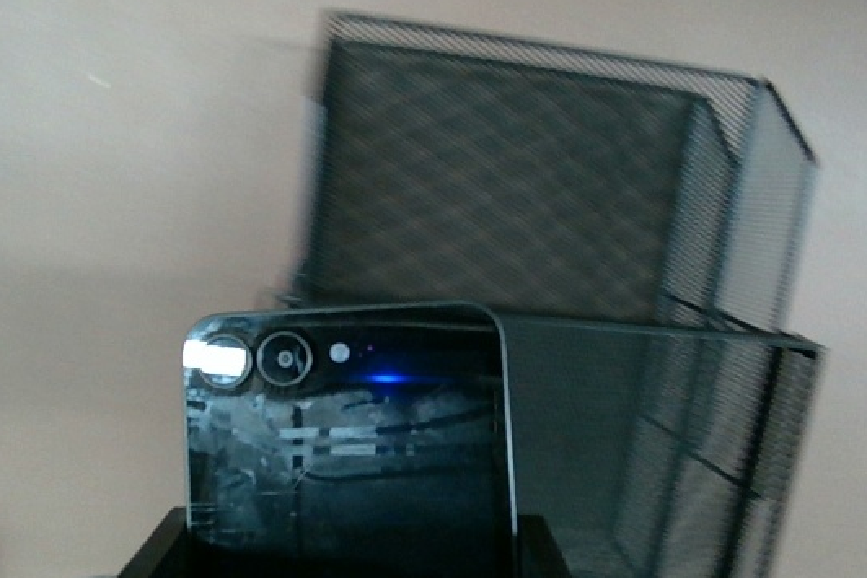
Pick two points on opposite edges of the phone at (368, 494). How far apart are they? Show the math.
True size ≈ 7.3 cm
Opposite edges: (190, 501), (512, 489)
Size in the image = √((512 − 190)² + (501 − 489)²) = 322 px
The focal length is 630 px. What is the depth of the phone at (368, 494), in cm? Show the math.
Depth = focal length × true size / size in the image = 630 × 7.3 / 322 = 14.3 cm
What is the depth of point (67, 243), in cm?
39.1
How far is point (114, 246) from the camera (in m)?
0.394
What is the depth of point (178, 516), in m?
0.146
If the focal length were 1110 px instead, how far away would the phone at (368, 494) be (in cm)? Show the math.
Depth = focal length × true size / size in the image = 1110 × 7.3 / 322 = 25.2 cm
